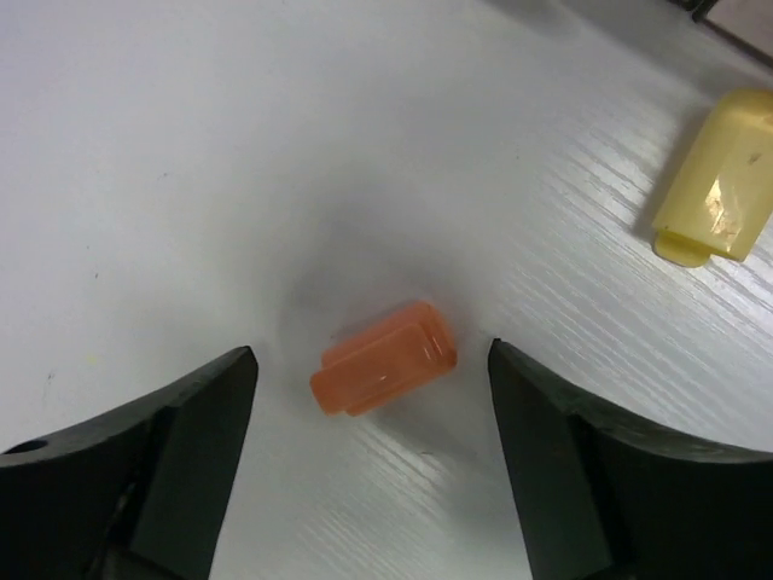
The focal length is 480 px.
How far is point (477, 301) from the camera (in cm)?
15.4
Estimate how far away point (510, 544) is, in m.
0.160
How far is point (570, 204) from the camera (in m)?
0.144
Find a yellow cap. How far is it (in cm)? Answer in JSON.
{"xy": [715, 193], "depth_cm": 11.8}
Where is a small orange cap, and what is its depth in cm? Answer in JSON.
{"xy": [385, 359], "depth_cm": 15.1}
